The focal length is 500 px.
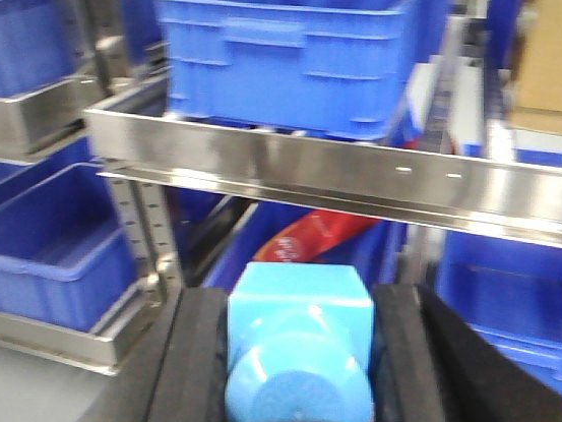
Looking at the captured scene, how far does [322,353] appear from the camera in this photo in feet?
0.310

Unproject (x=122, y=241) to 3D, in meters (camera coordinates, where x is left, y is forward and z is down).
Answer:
(0.351, 1.138, 0.067)

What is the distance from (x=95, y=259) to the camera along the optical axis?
106.9cm

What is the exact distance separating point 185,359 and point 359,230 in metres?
1.123

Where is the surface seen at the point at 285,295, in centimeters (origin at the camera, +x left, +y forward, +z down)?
(-0.1, 10.6, 1.7)

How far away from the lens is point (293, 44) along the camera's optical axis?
60.4 centimetres

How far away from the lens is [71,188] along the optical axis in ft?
4.864

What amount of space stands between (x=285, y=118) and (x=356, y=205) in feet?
0.509

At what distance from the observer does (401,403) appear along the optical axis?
80 millimetres

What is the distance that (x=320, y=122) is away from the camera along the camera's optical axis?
665 mm

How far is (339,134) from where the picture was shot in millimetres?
667

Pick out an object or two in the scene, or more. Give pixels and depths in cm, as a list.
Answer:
- block (299, 310): 10.3 cm
- shelf rail (378, 177): 62.9 cm

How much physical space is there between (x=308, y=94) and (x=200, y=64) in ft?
0.522

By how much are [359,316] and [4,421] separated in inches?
64.90

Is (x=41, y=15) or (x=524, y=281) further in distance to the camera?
(x=524, y=281)

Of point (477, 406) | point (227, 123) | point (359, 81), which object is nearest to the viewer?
point (477, 406)

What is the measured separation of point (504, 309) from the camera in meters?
1.153

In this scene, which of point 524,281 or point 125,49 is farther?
point 524,281
